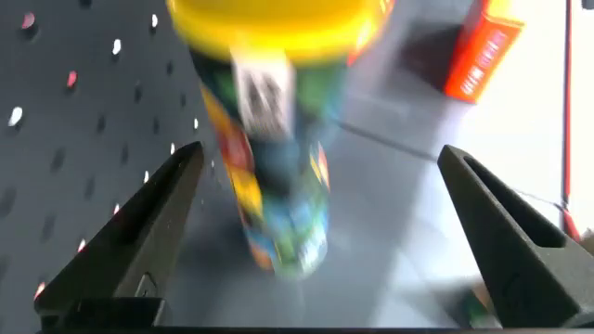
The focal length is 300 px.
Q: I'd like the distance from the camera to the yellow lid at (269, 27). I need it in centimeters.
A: 8.4 centimeters
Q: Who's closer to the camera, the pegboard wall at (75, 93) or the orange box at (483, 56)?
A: the pegboard wall
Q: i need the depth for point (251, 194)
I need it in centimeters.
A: 15.1 centimeters
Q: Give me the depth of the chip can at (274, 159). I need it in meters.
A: 0.127 meters
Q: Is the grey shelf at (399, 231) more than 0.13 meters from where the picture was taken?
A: yes
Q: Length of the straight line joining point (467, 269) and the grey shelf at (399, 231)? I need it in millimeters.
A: 58 millimeters
